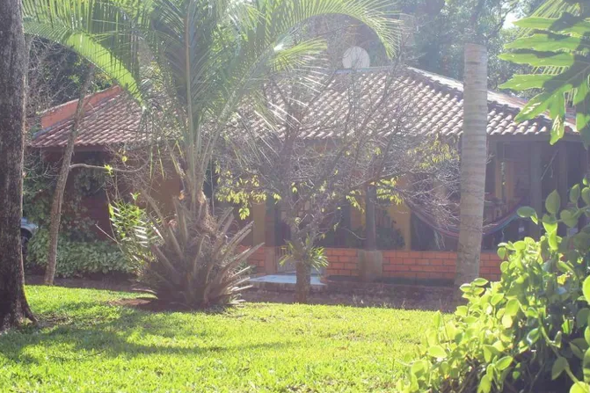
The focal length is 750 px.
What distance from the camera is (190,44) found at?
816 centimetres

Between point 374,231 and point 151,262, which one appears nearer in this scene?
point 151,262

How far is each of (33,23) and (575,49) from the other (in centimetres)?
703

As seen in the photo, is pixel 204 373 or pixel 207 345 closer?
pixel 204 373

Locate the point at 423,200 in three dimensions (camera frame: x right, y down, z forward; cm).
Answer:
(235, 8, 1380)

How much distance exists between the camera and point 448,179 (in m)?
14.2

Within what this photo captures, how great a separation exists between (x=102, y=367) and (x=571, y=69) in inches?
142

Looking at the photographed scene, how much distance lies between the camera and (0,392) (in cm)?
404

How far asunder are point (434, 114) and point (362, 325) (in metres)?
9.02

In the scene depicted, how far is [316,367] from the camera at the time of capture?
191 inches

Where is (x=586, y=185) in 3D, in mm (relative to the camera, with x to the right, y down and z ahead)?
(853, -31, 2196)

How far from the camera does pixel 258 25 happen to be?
26.9 feet

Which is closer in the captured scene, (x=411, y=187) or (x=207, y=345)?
(x=207, y=345)

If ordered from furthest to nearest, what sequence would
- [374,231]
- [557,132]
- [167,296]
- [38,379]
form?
1. [374,231]
2. [167,296]
3. [38,379]
4. [557,132]

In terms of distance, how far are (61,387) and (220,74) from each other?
4.72 metres

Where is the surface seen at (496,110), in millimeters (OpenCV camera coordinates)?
(4313, -1845, 16122)

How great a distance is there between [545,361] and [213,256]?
695 centimetres

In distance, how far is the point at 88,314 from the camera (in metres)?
7.76

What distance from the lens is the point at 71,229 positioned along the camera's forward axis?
18.2 m

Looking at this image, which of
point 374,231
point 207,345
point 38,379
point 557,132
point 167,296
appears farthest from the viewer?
point 374,231

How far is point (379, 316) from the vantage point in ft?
28.1

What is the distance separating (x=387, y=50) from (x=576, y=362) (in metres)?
7.35

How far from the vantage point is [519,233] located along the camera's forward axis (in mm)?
16254
